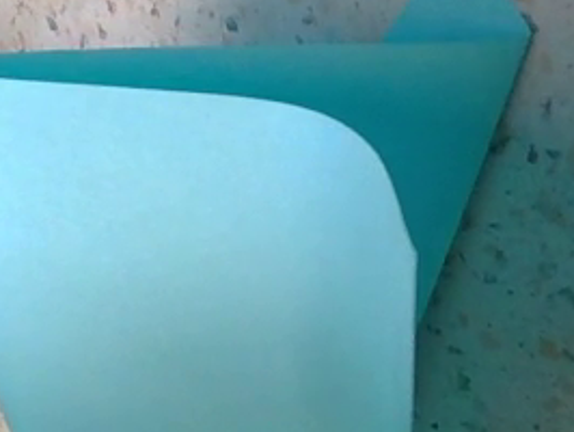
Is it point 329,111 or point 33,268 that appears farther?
point 33,268

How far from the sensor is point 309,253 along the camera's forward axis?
9.5 centimetres

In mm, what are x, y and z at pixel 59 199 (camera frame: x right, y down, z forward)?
(-27, -2, 105)

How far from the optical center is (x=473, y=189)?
98mm

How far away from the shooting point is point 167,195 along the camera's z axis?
9.9cm

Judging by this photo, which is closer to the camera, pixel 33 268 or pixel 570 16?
pixel 570 16

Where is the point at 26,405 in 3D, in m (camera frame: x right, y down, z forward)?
(-0.038, 0.028, 0.126)

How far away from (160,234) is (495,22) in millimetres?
45

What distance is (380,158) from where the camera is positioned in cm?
8.9

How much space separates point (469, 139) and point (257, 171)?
23 mm

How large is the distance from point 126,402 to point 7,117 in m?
0.04

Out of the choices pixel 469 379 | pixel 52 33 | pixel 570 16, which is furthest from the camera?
pixel 52 33

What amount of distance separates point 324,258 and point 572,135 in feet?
0.10

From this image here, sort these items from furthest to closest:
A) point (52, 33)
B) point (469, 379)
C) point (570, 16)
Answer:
point (52, 33) → point (469, 379) → point (570, 16)

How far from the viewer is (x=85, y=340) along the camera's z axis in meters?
0.12

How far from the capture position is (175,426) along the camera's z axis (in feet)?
0.38

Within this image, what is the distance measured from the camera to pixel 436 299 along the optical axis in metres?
0.11

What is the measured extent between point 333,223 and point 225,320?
0.069 ft

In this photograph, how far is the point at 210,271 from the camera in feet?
0.33

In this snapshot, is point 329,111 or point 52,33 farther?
point 52,33

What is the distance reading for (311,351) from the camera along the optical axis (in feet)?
0.33

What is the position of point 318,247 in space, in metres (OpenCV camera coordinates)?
(0.004, 0.004, 0.094)
